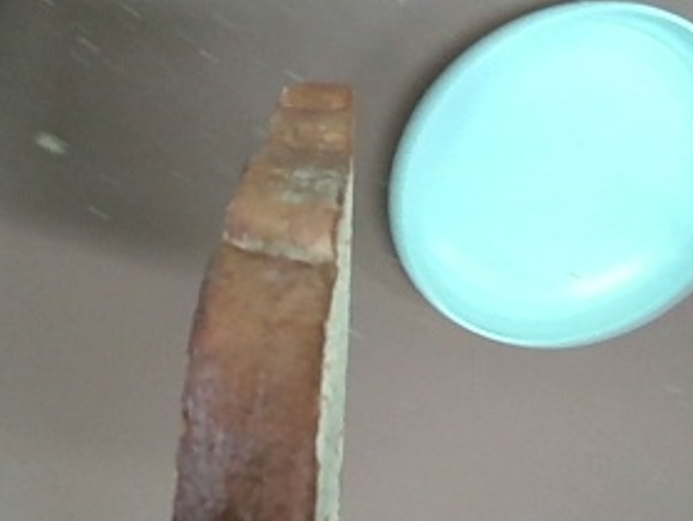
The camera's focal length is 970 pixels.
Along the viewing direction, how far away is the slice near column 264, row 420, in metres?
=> 0.121 m
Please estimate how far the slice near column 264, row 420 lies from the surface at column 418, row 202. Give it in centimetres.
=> 39.8 cm
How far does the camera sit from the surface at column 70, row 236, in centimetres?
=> 50.0 cm
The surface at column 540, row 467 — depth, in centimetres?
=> 63.7 cm
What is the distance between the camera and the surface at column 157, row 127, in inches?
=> 18.8 in
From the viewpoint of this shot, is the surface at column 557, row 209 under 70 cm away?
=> yes
